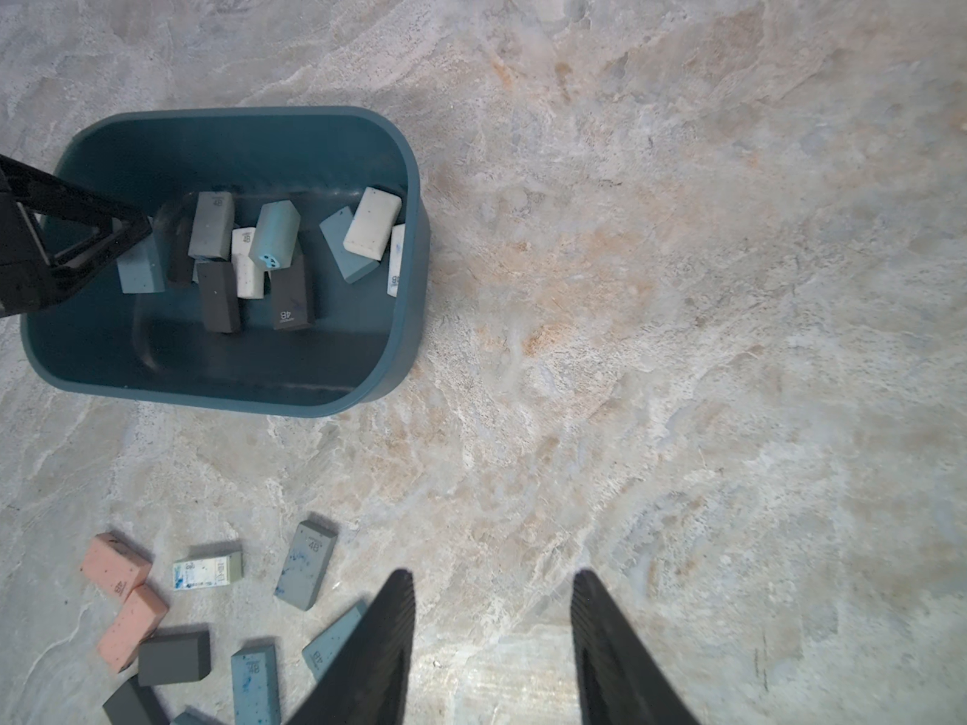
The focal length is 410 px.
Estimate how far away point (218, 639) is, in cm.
26.9
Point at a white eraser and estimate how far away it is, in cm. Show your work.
Location: (366, 240)
Edges: (361, 255), (384, 191)
Size in the image = sqrt((384 - 361)^2 + (255 - 191)^2) = 68 px
True size ≈ 4.5 cm
Depth = focal length * true size / size in the image = 410 * 4.5 / 68 = 27.1 cm
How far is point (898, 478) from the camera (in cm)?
22.4
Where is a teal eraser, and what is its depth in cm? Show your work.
Location: (273, 245)
Edges: (267, 269), (282, 200)
Size in the image = sqrt((282 - 267)^2 + (269 - 200)^2) = 71 px
True size ≈ 4.6 cm
Depth = focal length * true size / size in the image = 410 * 4.6 / 71 = 26.6 cm
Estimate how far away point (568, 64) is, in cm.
28.6
